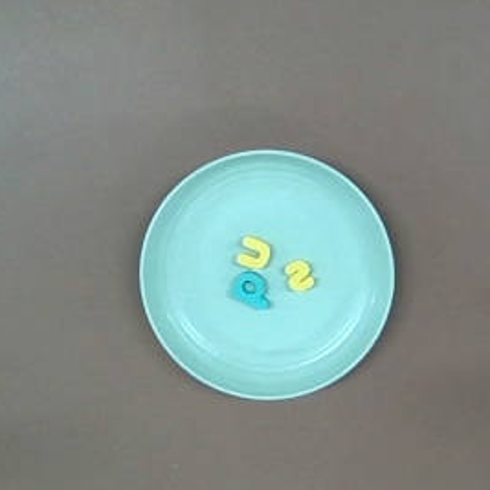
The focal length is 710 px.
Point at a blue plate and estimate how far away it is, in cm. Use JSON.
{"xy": [263, 333], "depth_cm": 58.1}
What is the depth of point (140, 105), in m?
0.554
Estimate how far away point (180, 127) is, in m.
0.557
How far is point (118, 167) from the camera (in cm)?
56.4
